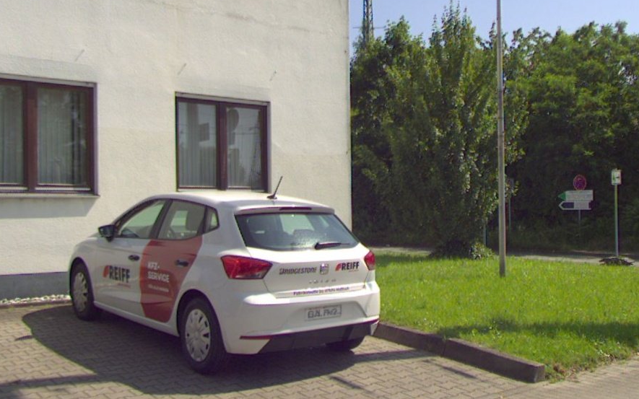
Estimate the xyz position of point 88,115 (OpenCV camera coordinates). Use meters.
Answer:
(-3.12, -1.09, 9.72)

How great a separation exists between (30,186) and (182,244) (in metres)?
3.92

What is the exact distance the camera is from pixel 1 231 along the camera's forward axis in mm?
8912

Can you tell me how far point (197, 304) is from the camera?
5907 mm

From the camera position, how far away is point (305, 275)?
19.1 feet

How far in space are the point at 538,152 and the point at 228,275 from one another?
25810 mm

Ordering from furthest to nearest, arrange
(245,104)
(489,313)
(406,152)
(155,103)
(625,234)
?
(625,234)
(406,152)
(245,104)
(155,103)
(489,313)

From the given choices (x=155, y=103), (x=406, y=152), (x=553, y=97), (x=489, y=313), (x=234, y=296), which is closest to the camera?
(x=234, y=296)

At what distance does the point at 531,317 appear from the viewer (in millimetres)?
7784

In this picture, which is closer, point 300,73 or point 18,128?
point 18,128

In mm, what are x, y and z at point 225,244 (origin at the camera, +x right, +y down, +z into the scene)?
(-762, 357, 5857)

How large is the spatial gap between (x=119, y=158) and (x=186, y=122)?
4.82 feet

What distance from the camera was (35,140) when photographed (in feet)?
30.5

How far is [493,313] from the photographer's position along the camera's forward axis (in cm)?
782

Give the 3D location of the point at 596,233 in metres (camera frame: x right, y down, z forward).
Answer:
(10.96, 1.29, 28.35)

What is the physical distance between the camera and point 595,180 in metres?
29.5

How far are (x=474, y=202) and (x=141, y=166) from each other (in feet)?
30.1

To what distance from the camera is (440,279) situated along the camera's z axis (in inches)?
419

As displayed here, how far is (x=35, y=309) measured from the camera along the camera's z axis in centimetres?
826

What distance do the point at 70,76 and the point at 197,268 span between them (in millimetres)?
4746

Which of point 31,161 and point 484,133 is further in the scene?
point 484,133

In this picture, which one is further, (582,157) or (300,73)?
(582,157)

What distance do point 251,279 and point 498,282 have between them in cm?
556
